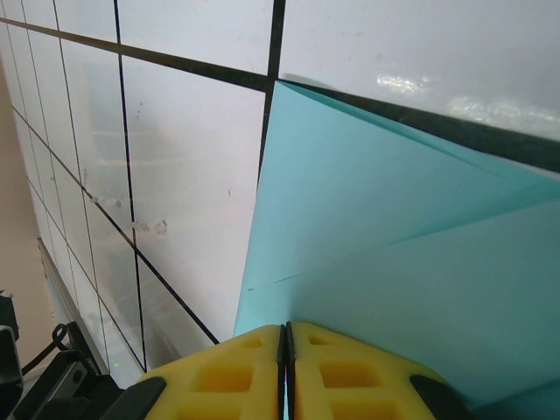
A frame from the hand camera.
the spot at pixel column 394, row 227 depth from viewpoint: 67 mm.
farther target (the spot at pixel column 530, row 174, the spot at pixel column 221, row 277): The spot at pixel column 221, row 277.
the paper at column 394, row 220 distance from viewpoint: 66 mm.
